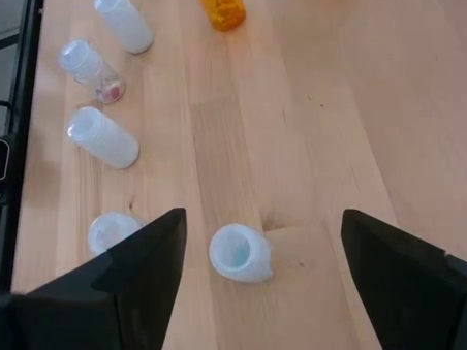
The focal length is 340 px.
Query: In the wrist-mounted camera's picture, how far above or below the tool's aim does the pale vial seen at <240, 254> appear? [centimeters]
Result: Move 6.5 cm down.
Query: In which direction and by how much should the end effector translate sideways to align with the pale vial seen at <240, 254>? [centimeters]
Result: Roughly 0.9 cm to the left.
